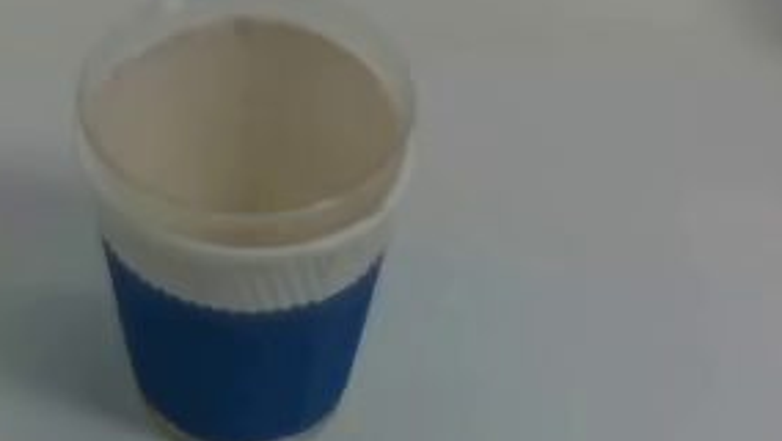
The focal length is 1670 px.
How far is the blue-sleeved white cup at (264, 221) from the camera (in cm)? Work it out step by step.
Real size ≈ 6.3 cm
Endpoints: (100, 205), (390, 235)
Apparent size = √((390 − 100)² + (235 − 205)²) = 292 px
Distance from the camera = focal length × real size ÷ apparent size = 1670 × 6.3 ÷ 292 = 36.0 cm
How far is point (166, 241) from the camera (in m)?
0.35
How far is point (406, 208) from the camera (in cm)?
48.2
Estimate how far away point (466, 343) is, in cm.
45.0
